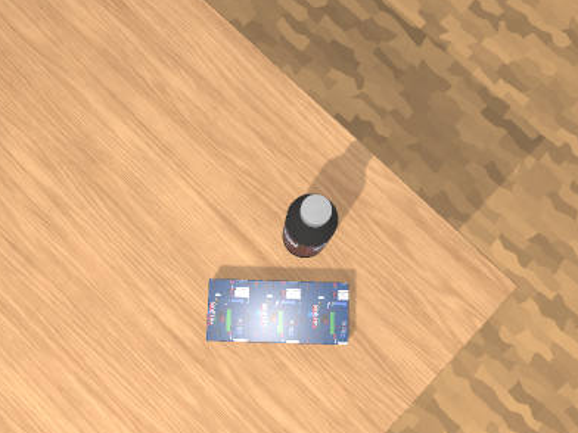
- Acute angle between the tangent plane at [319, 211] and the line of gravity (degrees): 89°
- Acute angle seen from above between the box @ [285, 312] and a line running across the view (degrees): 1°
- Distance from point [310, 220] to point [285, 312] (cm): 14.9 centimetres
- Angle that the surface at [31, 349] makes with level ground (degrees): 0°
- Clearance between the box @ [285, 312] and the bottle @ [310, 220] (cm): 3.1 centimetres
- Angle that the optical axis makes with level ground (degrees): 78°
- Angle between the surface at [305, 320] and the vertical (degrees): 90°
